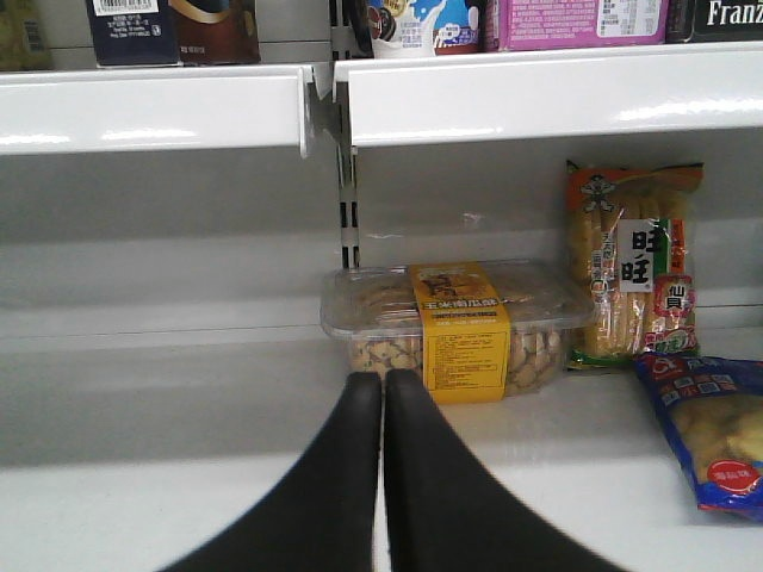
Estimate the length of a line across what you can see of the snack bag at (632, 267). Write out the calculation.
True span: about 18.4 cm
Edge pixels: (631, 359), (634, 169)
Span in the image = sqrt((634 - 631)^2 + (359 - 169)^2) = 190 px
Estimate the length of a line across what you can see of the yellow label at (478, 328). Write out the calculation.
True span: about 7.2 cm
Edge pixels: (423, 336), (510, 325)
Span in the image = sqrt((510 - 423)^2 + (336 - 325)^2) = 88 px
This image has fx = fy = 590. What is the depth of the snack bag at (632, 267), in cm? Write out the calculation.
Depth = focal length * true span / span in the image = 590 * 18.4 / 190 = 57.1 cm
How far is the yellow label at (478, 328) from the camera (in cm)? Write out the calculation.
Depth = focal length * true span / span in the image = 590 * 7.2 / 88 = 48.3 cm
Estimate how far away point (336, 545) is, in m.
0.061
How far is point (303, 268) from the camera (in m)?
0.643
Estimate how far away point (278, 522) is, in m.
0.067
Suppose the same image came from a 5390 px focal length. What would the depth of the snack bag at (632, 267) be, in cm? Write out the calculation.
Depth = focal length * true span / span in the image = 5390 * 18.4 / 190 = 522.0 cm
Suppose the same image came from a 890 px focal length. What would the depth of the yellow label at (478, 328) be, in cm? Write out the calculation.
Depth = focal length * true span / span in the image = 890 * 7.2 / 88 = 72.8 cm
